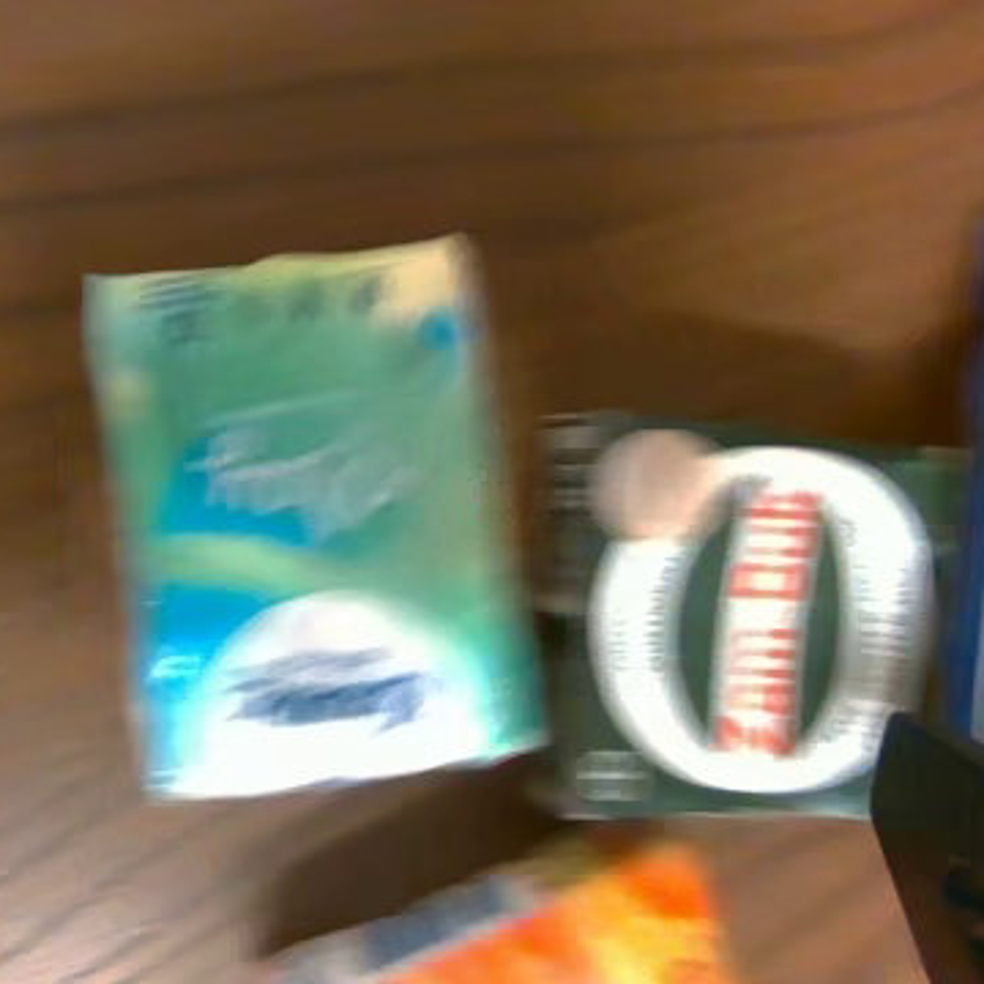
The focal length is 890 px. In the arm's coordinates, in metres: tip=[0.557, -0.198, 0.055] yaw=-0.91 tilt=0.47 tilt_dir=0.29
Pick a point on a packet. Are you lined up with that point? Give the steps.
Packet: pixel (758, 548)
Going straight down, the gripper lands at: (351, 731)
Offset right in the picture ≈ 0.062 m
Offset up in the picture ≈ 0.026 m
Picture right, in the arm's axes = (cos(yaw), sin(yaw)) = (cos(-0.91), sin(-0.91)) = (0.614, -0.790)
Picture up, in the arm's axes = (-sin(yaw), cos(yaw)) = (0.790, 0.614)
Move = offset right × picture right + offset up × picture up = 0.062 × (0.614, -0.790) + 0.026 × (0.790, 0.614) = (0.059, -0.033) m
Target = tip + move = (0.557, -0.198) + (0.059, -0.033) = (0.616, -0.231) m
Length of the move = √(0.059² + (-0.033)²) = 0.068 m
Lined up (within 0.02 m)? 0.068 ≥ 0.02, so no
